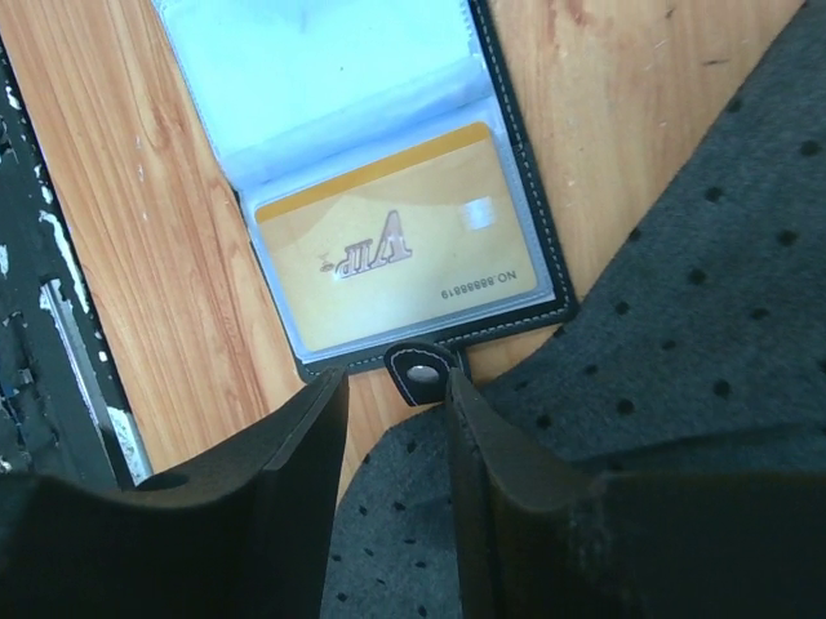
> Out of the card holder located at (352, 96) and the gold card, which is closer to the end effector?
the gold card
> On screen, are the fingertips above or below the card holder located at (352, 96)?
below
